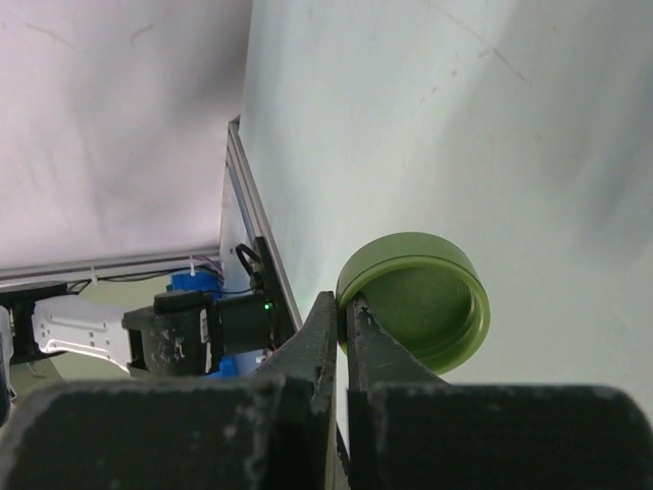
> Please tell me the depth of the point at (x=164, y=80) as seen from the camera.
about 57 cm
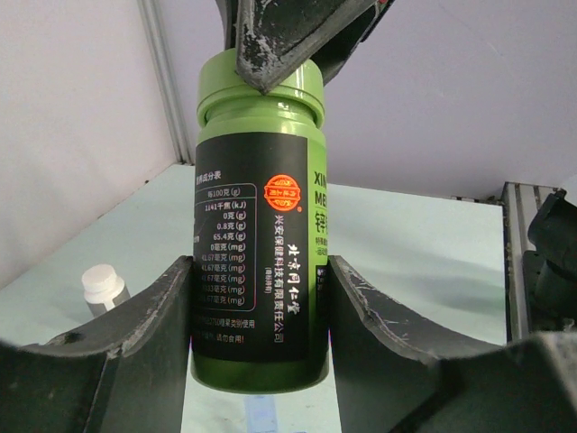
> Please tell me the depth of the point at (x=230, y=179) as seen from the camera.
about 13 cm
